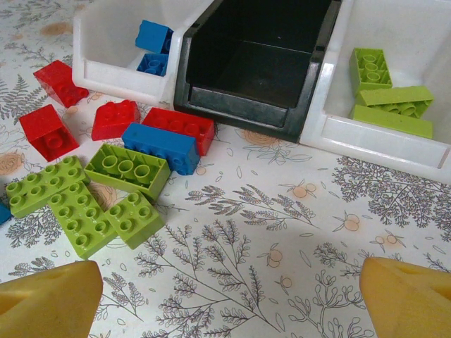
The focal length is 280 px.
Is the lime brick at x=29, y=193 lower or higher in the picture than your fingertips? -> Higher
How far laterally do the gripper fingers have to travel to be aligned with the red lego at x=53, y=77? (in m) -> Left 0.185 metres
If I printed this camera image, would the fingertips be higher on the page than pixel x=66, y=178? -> No
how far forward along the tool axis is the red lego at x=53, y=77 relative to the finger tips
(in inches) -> Approx. 9.4 inches
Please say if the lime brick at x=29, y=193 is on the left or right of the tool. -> Left
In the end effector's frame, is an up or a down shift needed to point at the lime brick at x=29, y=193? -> Down
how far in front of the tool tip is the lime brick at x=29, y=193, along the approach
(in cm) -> Approx. 13.4 centimetres
